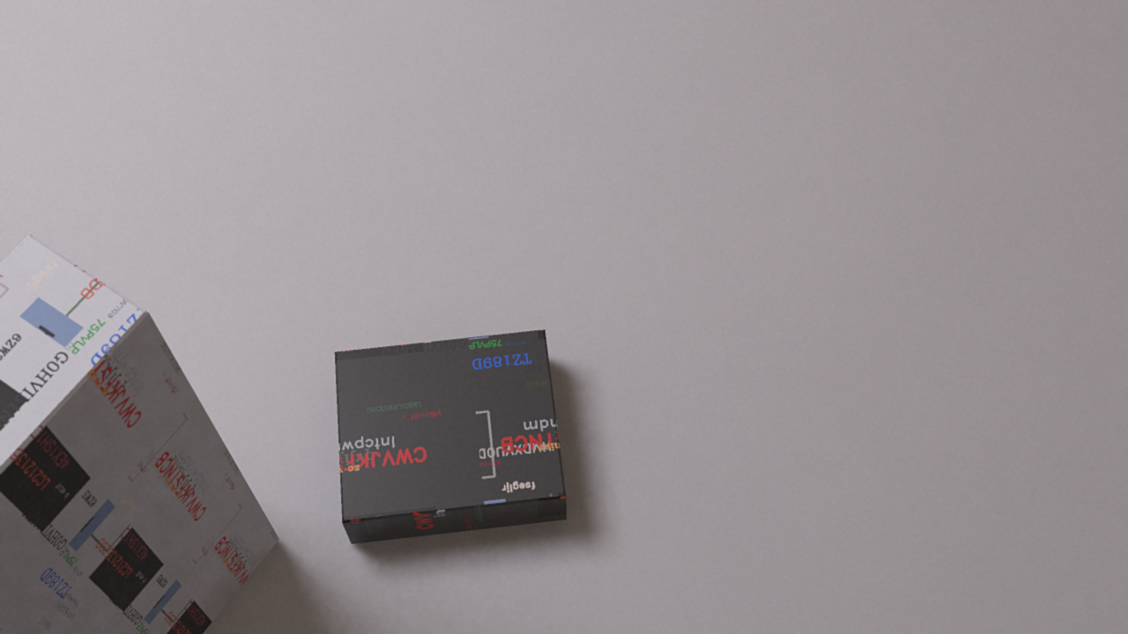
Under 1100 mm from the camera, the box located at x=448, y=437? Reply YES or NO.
YES
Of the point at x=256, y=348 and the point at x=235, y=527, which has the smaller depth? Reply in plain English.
Depth-wise, of the point at x=256, y=348 and the point at x=235, y=527, the nearer is the point at x=235, y=527.
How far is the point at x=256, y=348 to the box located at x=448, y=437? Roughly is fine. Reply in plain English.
As the crow flies, the point at x=256, y=348 to the box located at x=448, y=437 is 93 mm.
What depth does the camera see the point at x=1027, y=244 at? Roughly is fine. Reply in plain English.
The depth of the point at x=1027, y=244 is 547 mm.
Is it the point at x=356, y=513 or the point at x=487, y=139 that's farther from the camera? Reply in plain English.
In terms of distance to the camera, between the point at x=356, y=513 and the point at x=487, y=139 the larger belongs to the point at x=487, y=139.
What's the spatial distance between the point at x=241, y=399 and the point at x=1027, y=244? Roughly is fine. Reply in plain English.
The distance from the point at x=241, y=399 to the point at x=1027, y=244 is 311 mm.
